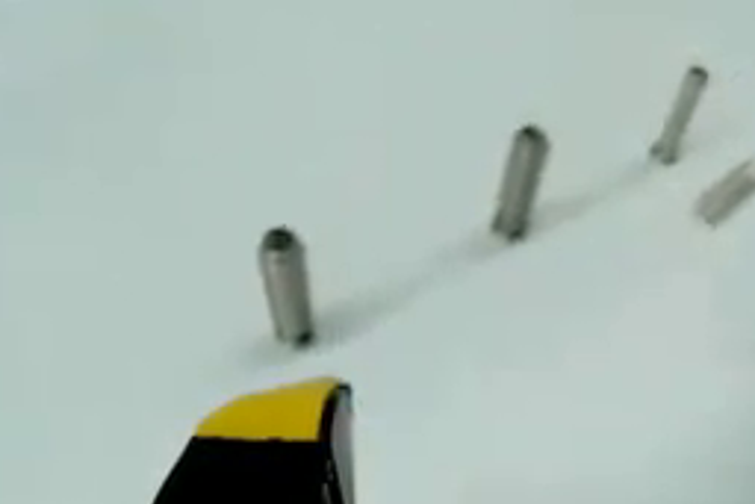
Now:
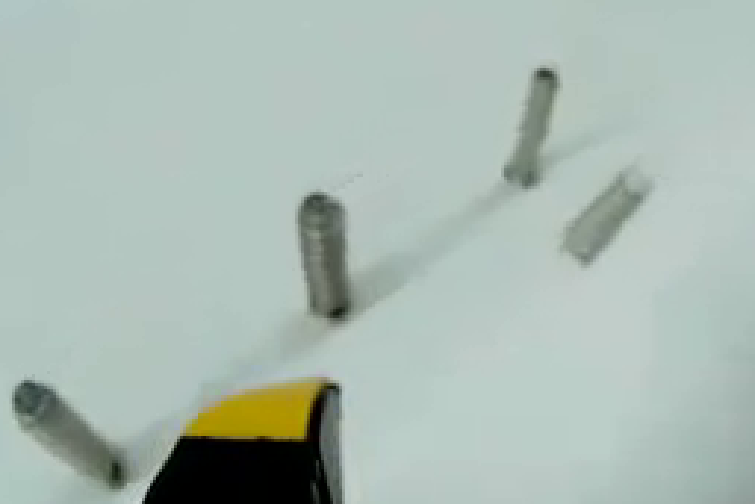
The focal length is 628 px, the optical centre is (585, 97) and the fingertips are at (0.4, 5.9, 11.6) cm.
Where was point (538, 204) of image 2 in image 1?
[675, 178]
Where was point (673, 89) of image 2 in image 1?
out of view
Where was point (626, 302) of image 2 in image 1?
[740, 270]
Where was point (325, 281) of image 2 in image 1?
[517, 202]
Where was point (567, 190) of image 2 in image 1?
[700, 170]
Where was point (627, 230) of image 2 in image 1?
[745, 209]
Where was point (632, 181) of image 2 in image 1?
[752, 170]
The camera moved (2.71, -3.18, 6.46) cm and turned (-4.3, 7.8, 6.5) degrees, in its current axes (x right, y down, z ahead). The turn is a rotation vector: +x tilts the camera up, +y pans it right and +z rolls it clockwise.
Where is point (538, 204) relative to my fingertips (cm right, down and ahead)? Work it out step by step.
In image 1: (675, 178)
Lens distortion: small
Without the rotation = (675, 178) rotated by (4.3, -7.8, -6.5) degrees = (595, 124)
Disparity in y = 124 − 204 = -80 px
Pixels from centre = 124 − 97 = 27 px
Depth = (focal length × move down − pixels from centre × move ahead) / disparity = (628 × (-3.18) − 27 × 6.46) / (-80) = (-1997.04 − 174.42) / (-80) = -2171.46 / (-80) = 27.1 cm
Right of the camera = (x − centre x) × depth / focal length = (538 − 585) × 27.1 / 628 = -2.0 cm
Down from the camera = (y − centre y) × depth / focal length = (204 − 97) × 27.1 / 628 = 4.6 cm
From the fingertips = (right, down, depth) − fingertips = (-2.0, 4.6, 27.1) − (0.4, 5.9, 11.6) = (-2.4, -1.3, 15.5) cm
Between the fingers? no
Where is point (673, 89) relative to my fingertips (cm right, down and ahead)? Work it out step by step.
In image 1: out of view, so can't triangulate
Depth by eye ≈ 36.9 cm
Right of the camera = (x − centre x) × depth / focal length = (673 − 585) × 36.9 / 628 = 5.2 cm
Down from the camera = (y − centre y) × depth / focal length = (89 − 97) × 36.9 / 628 = -0.5 cm
From the fingertips = (right, down, depth) − fingertips = (5.2, -0.5, 36.9) − (0.4, 5.9, 11.6) = (4.8, -6.4, 25.3) cm
Between the fingers? no
